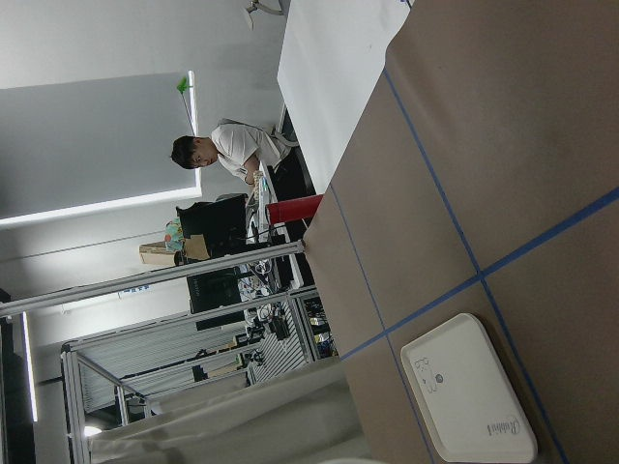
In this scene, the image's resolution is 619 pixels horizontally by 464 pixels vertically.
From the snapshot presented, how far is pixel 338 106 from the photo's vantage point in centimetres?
125.5

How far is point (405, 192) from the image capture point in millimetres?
807

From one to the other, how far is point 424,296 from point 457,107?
35.0 cm

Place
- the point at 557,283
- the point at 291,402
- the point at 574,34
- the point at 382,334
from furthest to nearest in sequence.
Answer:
the point at 291,402
the point at 382,334
the point at 557,283
the point at 574,34

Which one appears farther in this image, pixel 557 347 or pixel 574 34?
pixel 557 347

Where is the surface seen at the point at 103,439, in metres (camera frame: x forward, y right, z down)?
(1.634, -0.761, 0.766)

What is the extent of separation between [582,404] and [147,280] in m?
1.15

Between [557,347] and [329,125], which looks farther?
[329,125]

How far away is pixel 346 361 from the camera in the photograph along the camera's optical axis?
131.1cm

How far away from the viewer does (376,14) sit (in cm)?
97.4

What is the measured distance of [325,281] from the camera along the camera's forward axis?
135.1cm

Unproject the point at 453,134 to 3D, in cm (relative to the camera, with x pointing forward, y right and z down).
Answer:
(64.7, 20.6, -13.8)

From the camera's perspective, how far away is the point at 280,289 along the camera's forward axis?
2224 mm

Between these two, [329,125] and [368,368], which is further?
[329,125]

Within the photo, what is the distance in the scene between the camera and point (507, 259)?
59.6 cm

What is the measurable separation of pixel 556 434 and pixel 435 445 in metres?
0.35

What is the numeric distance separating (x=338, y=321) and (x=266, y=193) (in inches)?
43.55

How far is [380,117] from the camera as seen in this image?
0.84 meters

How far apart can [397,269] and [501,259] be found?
303 mm

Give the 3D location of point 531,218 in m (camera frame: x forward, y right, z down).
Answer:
(0.542, 0.267, -0.014)

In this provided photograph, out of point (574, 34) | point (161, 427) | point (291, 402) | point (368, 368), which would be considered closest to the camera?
point (574, 34)

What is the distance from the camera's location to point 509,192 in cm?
56.8

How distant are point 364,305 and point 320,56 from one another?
2.408 feet
